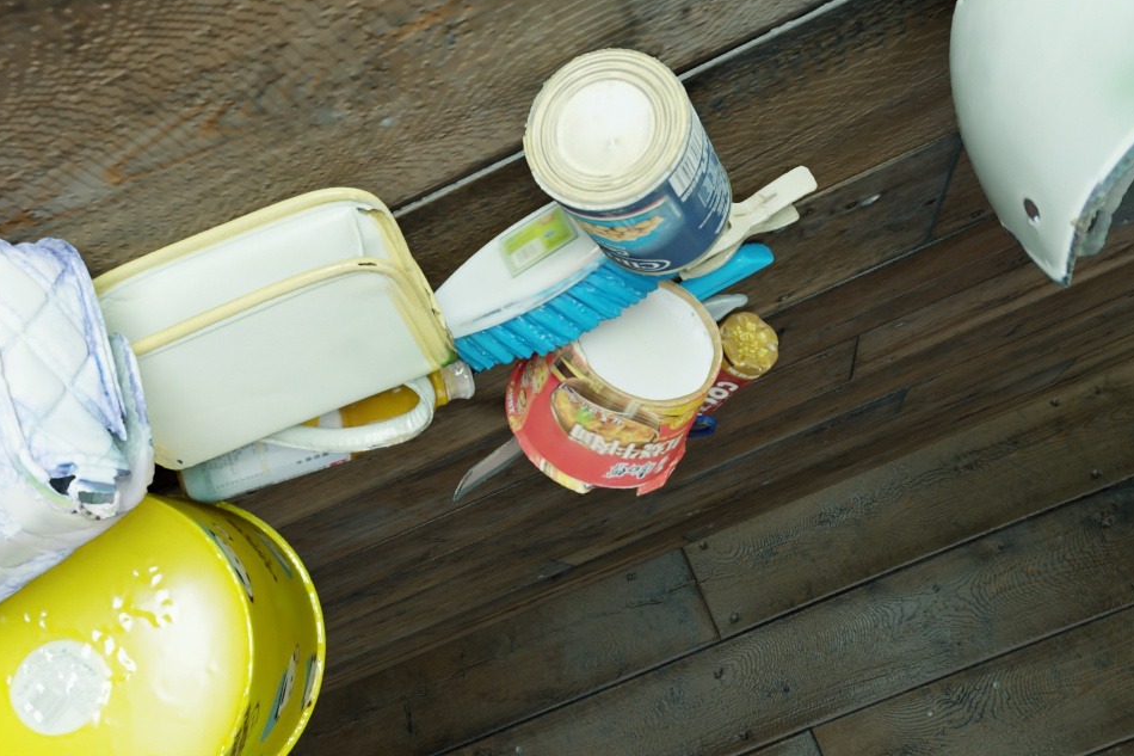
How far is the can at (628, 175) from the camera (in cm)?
51.6
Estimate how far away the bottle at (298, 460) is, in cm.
68.5
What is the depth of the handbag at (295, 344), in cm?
55.6
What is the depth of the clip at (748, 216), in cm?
70.1
